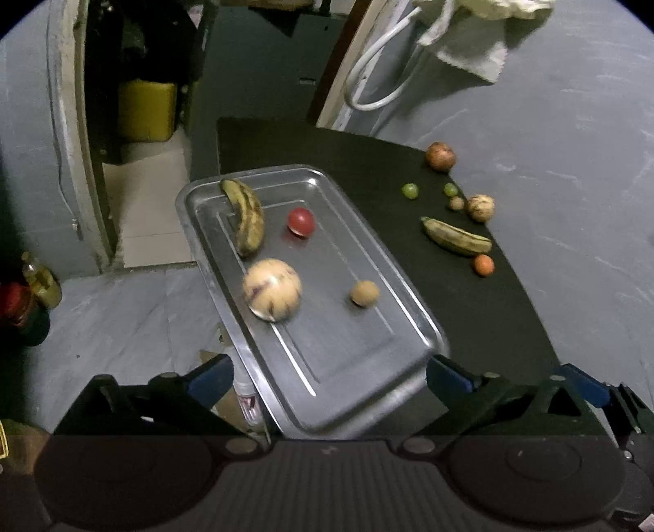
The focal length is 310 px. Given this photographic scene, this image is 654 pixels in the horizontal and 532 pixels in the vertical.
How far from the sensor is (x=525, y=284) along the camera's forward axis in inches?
19.02

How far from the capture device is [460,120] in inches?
21.96

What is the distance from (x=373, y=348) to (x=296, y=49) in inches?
43.07

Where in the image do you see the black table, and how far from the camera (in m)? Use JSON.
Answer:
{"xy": [491, 307], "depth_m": 0.410}

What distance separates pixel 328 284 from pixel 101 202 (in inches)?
36.34

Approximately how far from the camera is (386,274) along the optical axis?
0.35m

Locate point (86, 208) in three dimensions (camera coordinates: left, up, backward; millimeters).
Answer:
(754, 231, -689)

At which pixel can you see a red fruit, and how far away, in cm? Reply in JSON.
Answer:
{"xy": [301, 221], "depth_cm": 32.7}

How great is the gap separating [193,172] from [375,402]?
129.6cm

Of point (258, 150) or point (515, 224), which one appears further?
point (515, 224)

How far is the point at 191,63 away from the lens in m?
1.09

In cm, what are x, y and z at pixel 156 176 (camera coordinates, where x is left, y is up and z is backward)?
(86.8, 53.5, -126.8)

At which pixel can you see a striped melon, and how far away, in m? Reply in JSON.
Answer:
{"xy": [272, 289], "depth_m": 0.242}

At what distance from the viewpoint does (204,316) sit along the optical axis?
1.03m

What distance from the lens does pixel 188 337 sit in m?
0.96

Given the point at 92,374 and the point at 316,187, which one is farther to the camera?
the point at 92,374

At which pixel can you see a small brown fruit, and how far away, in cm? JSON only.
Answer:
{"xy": [365, 293], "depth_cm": 30.5}

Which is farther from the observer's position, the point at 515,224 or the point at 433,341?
the point at 515,224

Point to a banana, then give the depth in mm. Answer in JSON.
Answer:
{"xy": [245, 217], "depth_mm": 292}

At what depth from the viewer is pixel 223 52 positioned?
2.534ft

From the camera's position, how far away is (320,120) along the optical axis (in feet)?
2.70

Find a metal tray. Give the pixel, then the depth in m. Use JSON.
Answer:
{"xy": [368, 352], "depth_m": 0.294}

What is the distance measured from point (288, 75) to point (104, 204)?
2.701 feet
